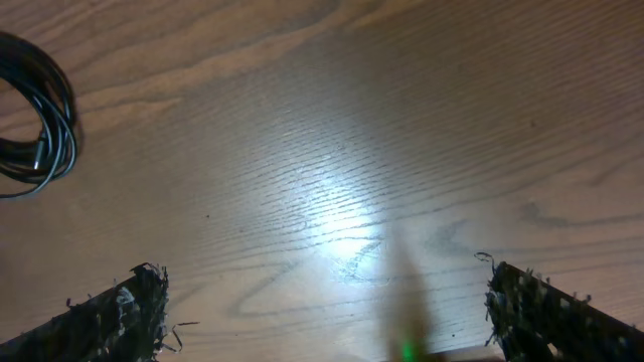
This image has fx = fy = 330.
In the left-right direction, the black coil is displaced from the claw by 250 mm to the left.
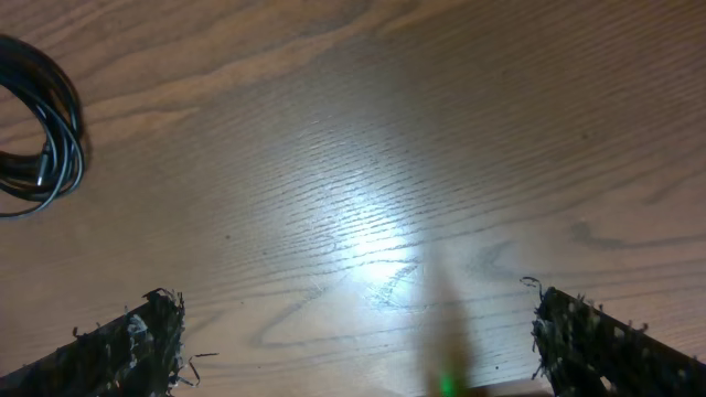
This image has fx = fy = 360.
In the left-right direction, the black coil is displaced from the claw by 249 mm to the left.
